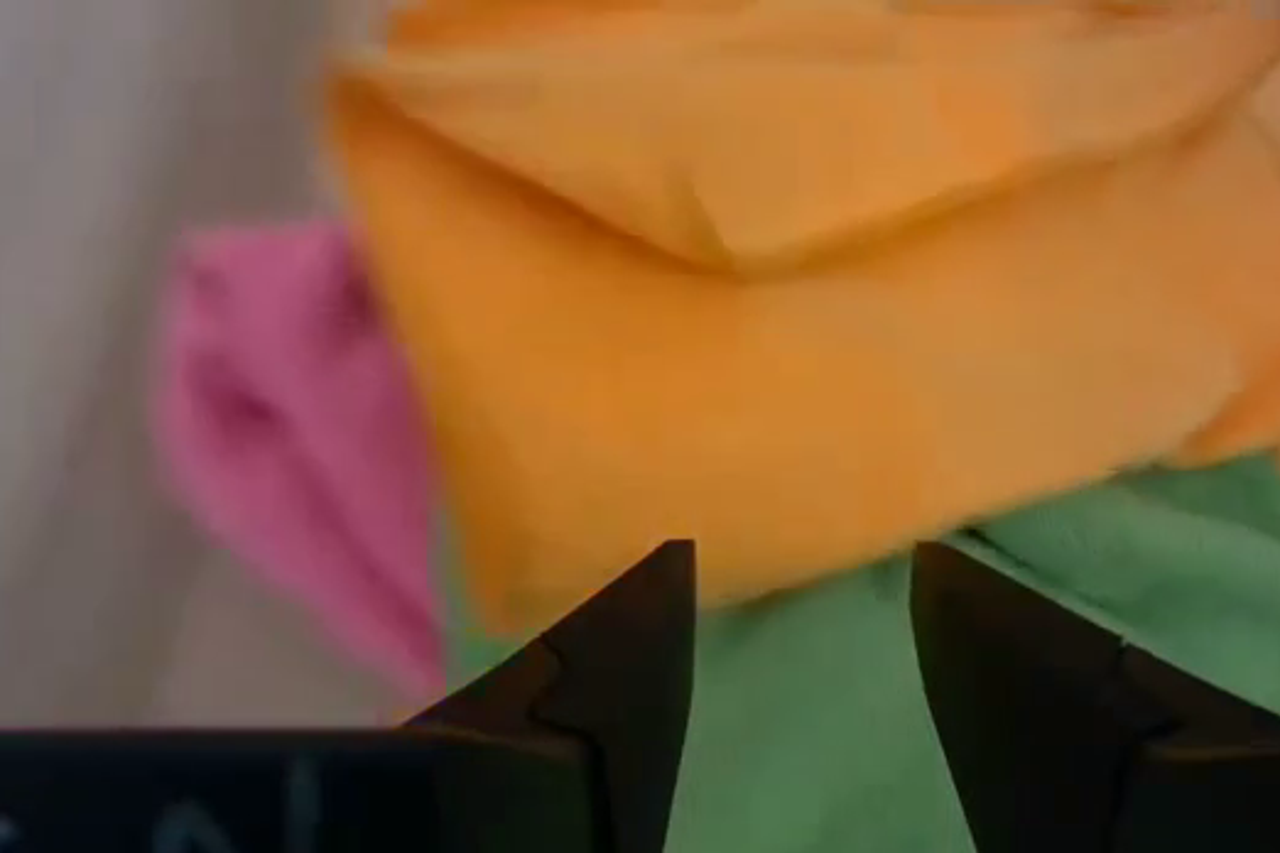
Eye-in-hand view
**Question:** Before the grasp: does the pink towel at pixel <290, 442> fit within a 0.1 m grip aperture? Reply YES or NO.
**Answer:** YES

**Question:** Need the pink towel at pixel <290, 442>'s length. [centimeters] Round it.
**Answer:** about 7 cm

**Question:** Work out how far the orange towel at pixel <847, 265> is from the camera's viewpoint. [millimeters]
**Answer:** about 187 mm

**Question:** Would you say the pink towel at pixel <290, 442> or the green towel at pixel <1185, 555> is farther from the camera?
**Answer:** the green towel

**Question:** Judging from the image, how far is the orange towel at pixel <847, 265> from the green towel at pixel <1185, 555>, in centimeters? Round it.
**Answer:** about 12 cm

